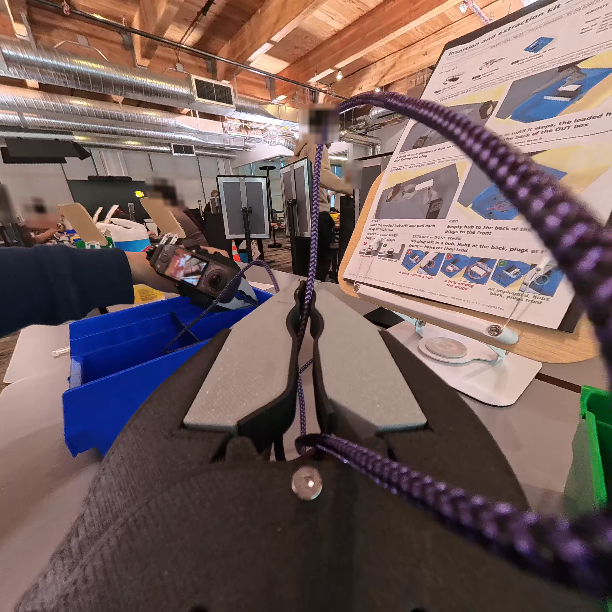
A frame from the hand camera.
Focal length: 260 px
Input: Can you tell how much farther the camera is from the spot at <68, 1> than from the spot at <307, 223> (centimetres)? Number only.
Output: 193
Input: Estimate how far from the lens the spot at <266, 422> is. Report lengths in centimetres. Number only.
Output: 7
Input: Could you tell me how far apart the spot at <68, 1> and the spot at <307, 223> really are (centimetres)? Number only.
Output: 471
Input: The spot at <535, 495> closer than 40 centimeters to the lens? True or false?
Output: True.
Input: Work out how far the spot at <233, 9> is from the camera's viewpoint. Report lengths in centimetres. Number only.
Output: 336
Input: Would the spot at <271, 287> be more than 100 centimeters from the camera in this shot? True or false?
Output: False.
